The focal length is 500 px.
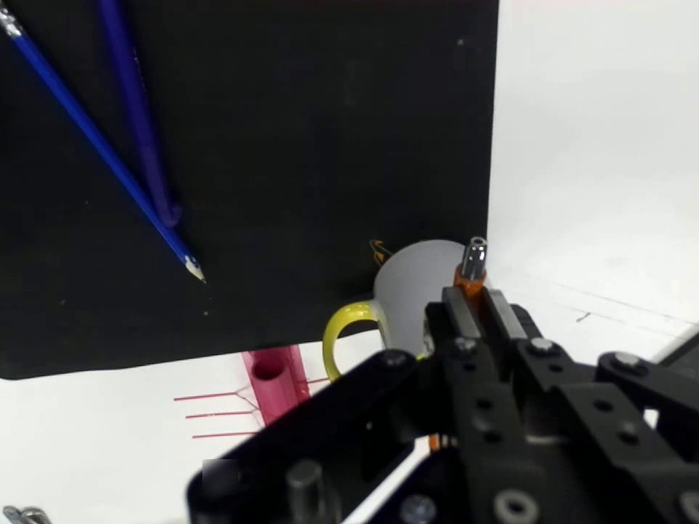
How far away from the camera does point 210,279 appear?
339mm

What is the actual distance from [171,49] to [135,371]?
24.7 centimetres

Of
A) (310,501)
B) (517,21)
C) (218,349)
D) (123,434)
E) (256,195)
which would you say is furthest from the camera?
(123,434)

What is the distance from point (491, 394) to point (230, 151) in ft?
0.753

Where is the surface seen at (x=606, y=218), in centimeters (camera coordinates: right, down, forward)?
(17.6, -3.0, 33.3)

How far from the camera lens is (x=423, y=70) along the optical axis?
266mm

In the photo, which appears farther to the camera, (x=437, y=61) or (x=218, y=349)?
(x=218, y=349)

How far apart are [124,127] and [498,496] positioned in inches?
10.64

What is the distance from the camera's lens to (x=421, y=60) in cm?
26.3

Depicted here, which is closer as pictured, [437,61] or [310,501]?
[310,501]

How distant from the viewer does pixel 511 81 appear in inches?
10.76

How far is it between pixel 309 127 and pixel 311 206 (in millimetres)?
51

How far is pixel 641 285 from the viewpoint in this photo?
372 mm

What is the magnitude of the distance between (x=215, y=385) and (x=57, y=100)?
0.770 feet

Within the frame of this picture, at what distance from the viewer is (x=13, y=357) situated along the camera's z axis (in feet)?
1.224

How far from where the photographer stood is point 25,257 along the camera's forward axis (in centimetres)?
32.1

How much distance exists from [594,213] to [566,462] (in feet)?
0.924

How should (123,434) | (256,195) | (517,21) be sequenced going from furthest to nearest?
(123,434), (256,195), (517,21)

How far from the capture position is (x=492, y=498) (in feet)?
0.231

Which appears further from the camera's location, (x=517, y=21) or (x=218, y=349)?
(x=218, y=349)

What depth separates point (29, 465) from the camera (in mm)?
454

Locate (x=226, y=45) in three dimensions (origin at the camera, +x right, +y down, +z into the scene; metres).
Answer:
(-0.061, -0.109, 0.253)

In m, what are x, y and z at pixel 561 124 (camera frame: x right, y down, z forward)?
(0.127, -0.082, 0.290)
